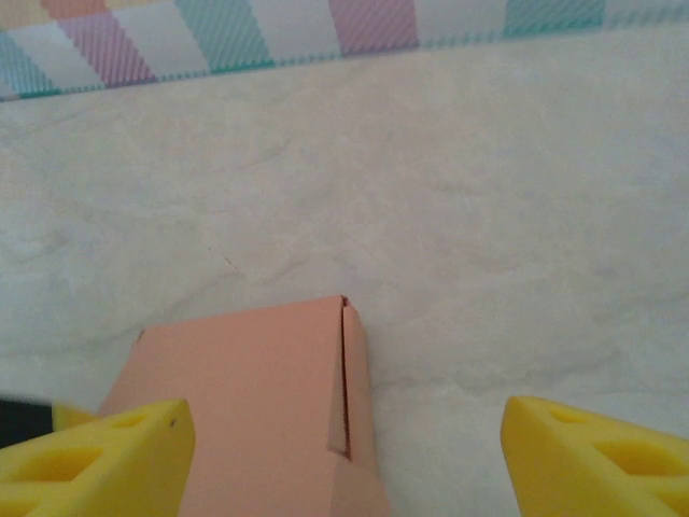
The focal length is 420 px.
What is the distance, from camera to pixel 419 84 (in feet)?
1.332

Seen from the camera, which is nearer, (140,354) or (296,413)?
(296,413)

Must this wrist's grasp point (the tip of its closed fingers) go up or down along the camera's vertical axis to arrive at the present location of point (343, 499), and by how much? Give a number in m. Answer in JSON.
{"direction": "down", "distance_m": 0.063}

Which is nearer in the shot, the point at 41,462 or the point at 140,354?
the point at 41,462

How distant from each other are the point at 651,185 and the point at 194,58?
0.502 meters

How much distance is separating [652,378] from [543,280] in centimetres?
7.9

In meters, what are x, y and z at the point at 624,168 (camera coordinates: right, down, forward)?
(0.207, -0.066, 0.304)

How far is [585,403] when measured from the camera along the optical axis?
0.770 ft

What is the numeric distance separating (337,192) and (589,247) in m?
0.193

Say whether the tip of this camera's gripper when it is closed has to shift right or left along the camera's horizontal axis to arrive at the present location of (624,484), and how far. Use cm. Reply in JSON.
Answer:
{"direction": "right", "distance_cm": 3.8}

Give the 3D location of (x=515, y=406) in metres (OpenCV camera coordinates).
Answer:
(0.037, 0.030, 0.087)

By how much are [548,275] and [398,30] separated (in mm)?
315

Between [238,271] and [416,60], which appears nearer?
[238,271]

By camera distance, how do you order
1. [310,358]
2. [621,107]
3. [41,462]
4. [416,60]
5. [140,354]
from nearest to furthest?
[41,462]
[310,358]
[140,354]
[621,107]
[416,60]

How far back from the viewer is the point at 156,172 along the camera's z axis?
17.28 inches

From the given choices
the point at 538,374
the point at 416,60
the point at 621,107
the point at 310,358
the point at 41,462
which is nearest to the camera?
the point at 41,462

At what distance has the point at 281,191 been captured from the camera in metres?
0.379

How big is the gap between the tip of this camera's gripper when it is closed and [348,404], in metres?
0.129

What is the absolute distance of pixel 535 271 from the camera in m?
0.281

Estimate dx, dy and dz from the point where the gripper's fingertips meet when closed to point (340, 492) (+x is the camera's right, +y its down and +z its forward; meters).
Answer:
(-0.001, 0.060, 0.078)

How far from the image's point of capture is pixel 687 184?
0.285 metres

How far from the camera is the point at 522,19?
0.415 m

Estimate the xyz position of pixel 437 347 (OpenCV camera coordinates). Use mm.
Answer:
(63, 56, 272)

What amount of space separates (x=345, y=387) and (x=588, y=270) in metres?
0.177

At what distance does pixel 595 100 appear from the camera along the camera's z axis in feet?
1.123

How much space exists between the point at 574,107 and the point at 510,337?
0.211 meters

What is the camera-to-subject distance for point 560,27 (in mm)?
407
